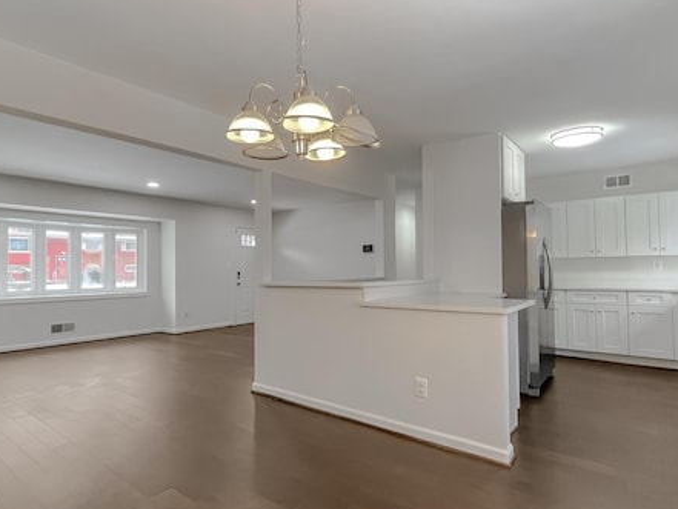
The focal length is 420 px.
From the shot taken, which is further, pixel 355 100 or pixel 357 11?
pixel 355 100

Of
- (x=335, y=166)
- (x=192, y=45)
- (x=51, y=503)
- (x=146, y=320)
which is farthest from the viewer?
(x=146, y=320)

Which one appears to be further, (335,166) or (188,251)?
(188,251)

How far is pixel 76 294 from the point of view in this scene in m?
6.47

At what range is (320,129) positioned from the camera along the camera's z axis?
1.81 metres

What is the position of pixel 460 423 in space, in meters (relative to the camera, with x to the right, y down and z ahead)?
(0.79, 1.13, 2.89)

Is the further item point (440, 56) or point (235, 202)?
point (235, 202)

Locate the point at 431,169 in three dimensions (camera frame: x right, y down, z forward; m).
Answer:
(0.96, -0.91, 4.66)

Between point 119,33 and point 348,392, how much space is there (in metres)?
2.93

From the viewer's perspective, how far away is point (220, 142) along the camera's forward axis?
355cm

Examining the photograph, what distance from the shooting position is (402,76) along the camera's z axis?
9.74ft

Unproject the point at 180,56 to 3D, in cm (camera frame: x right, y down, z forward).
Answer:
(-99, -122, 253)

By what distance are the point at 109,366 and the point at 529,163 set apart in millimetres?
5858

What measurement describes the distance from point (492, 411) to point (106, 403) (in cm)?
315

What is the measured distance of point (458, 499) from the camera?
2259mm

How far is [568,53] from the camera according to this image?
2.74m

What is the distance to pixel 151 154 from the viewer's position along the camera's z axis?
4.50 meters

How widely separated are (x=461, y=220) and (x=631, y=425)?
217 cm

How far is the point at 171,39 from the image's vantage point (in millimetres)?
2338

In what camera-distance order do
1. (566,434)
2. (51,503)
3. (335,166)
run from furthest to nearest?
(335,166) > (566,434) > (51,503)

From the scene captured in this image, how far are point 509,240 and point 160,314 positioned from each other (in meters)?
6.12

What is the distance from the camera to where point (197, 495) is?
7.09ft

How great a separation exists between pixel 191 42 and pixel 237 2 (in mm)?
499
